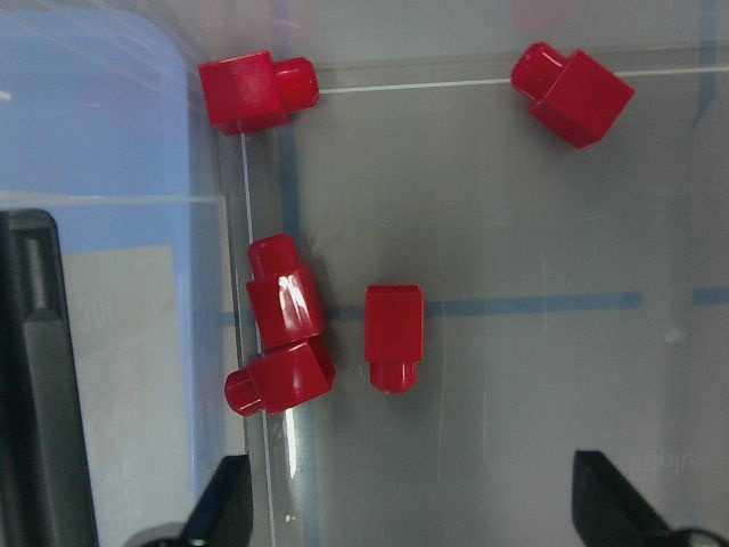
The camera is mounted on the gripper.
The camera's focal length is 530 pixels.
- Longest visible extent of the red block near (578, 97)? Measure in cm.
- roughly 5.7 cm
